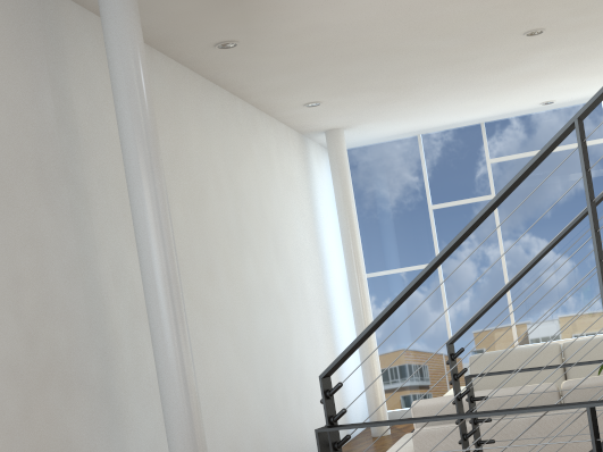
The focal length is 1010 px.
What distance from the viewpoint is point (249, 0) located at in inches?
179

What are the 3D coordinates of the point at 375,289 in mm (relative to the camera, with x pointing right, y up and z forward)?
(647, -553, 8803)

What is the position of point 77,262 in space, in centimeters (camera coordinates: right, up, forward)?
(-84, -14, 381)

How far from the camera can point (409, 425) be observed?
808cm

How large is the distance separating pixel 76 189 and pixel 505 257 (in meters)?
5.32

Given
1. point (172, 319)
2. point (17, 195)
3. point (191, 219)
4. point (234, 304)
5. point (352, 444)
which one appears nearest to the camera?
point (17, 195)

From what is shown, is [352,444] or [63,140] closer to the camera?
[63,140]

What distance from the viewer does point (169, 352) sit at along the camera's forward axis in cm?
378

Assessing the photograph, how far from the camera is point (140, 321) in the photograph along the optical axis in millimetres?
4267

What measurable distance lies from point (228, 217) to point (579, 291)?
12.7 ft

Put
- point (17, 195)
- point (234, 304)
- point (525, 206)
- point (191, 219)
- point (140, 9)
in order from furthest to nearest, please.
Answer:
1. point (525, 206)
2. point (234, 304)
3. point (191, 219)
4. point (140, 9)
5. point (17, 195)

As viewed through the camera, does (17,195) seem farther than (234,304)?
No

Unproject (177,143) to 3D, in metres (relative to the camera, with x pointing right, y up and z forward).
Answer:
(-0.62, 0.41, 5.13)

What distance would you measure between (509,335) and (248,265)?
3.39 metres

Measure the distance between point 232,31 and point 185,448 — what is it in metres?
2.14

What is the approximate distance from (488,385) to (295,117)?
2.31 m

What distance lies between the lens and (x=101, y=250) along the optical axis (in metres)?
4.03

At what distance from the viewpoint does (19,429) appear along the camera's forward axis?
3.19 m

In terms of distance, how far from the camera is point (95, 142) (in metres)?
4.18

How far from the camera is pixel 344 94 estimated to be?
6729mm

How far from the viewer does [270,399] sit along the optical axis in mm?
5878

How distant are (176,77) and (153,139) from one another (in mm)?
1470

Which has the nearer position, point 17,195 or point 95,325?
point 17,195
